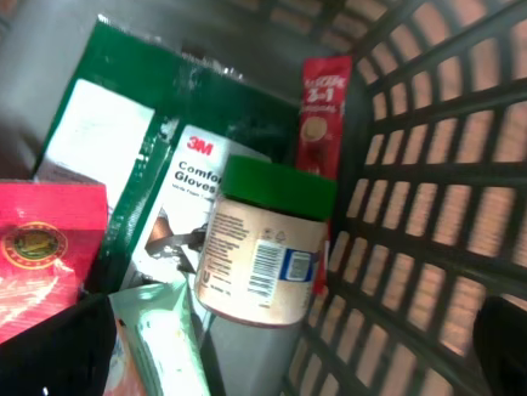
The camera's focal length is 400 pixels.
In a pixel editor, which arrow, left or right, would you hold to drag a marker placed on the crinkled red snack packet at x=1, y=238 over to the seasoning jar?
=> Right.
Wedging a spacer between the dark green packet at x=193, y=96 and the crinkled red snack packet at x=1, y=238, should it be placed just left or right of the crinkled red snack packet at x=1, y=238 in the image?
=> Right.
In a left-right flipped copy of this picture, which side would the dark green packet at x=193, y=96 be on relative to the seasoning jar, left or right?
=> Right.
